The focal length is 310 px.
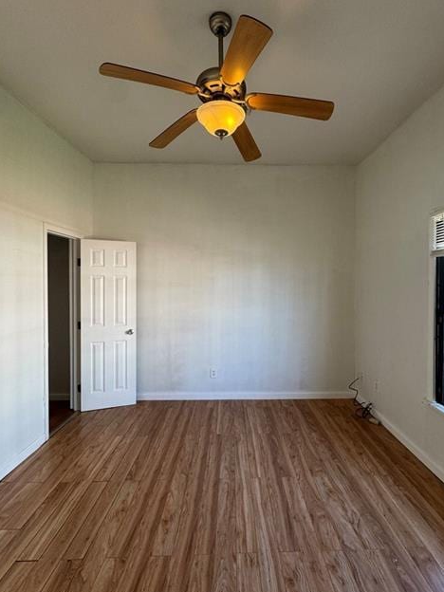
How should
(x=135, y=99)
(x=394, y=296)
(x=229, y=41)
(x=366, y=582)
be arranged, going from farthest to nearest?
(x=394, y=296) → (x=135, y=99) → (x=229, y=41) → (x=366, y=582)

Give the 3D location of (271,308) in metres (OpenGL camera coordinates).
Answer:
(0.67, -0.16, -4.07)

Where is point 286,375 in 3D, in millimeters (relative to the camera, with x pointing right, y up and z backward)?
(866, -1034, -4061)

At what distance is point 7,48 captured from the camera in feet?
6.82

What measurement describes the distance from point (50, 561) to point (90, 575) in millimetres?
275

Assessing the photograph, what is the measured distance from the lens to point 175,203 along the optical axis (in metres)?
4.08

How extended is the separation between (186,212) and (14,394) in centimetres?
267

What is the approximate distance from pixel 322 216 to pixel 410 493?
3.07 m

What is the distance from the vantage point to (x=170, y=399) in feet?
13.5

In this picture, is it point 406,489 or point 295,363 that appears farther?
point 295,363

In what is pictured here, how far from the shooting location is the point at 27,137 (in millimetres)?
2801

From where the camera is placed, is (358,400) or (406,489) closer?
(406,489)

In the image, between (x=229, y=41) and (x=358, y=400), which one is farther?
(x=358, y=400)

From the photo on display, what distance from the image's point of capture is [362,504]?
2105 millimetres

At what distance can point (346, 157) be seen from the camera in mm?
3684

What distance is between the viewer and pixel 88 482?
8.15 feet

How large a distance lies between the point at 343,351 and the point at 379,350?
68 centimetres

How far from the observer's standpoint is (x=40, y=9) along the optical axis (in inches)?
69.3

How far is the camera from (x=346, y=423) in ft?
10.9

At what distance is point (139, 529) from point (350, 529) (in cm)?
129

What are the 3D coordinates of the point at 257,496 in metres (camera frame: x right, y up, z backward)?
(0.26, -1.42, -2.22)

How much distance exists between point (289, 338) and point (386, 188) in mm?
2108

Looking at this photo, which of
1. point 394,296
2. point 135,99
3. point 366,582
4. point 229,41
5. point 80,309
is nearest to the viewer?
point 366,582
